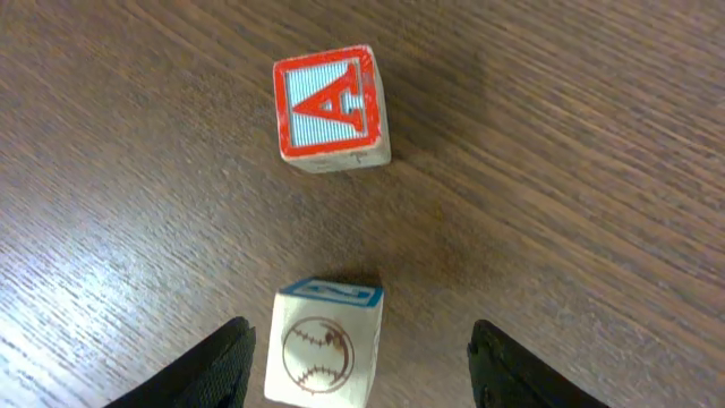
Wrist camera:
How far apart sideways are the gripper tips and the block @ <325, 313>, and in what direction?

0.4 inches left.

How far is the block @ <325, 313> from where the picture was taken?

4.1 inches.

